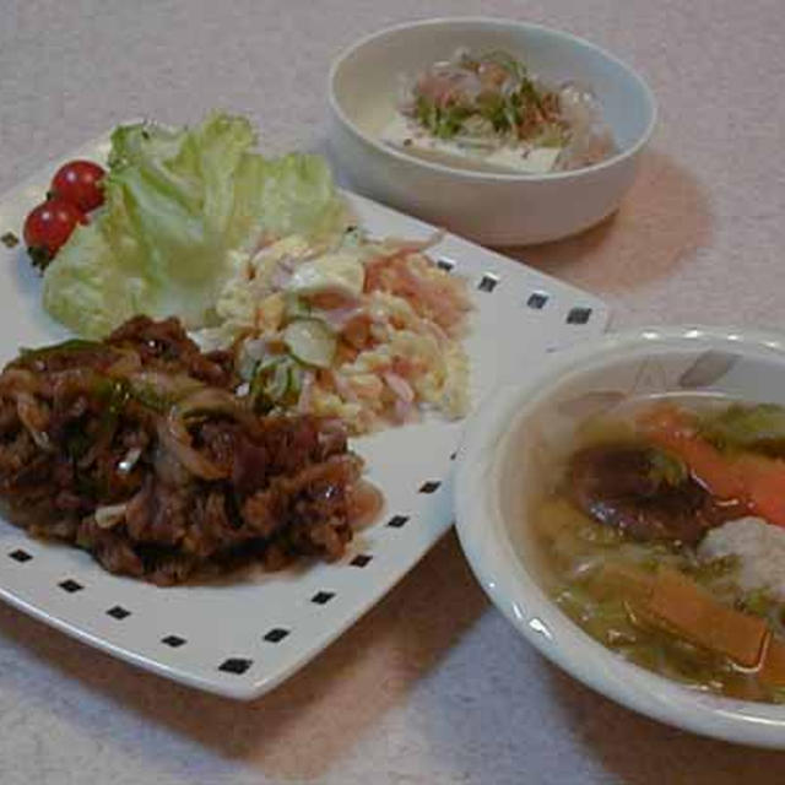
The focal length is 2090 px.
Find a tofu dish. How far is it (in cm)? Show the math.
Location: (497, 118)
Edges: (399, 106), (612, 135)
Apparent size = √((612 - 399)² + (135 - 106)²) = 215 px
True size ≈ 9.0 cm
Depth = focal length · true size / apparent size = 2090 · 9.0 / 215 = 87.5 cm
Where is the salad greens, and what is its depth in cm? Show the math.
Location: (183, 223)
Edges: (45, 297), (310, 155)
Apparent size = √((310 - 45)² + (297 - 155)²) = 301 px
True size ≈ 11.4 cm
Depth = focal length · true size / apparent size = 2090 · 11.4 / 301 = 79.2 cm
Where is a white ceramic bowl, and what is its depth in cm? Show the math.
Location: (481, 189)
Edges: (331, 108), (638, 157)
Apparent size = √((638 - 331)² + (157 - 108)²) = 311 px
True size ≈ 12.3 cm
Depth = focal length · true size / apparent size = 2090 · 12.3 / 311 = 82.7 cm
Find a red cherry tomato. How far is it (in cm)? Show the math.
Location: (50, 228)
Edges: (32, 258), (68, 201)
Apparent size = √((68 - 32)² + (258 - 201)²) = 67 px
True size ≈ 2.5 cm
Depth = focal length · true size / apparent size = 2090 · 2.5 / 67 = 78.0 cm
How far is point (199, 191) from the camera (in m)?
0.80
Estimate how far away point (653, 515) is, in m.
0.64
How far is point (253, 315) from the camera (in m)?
0.75
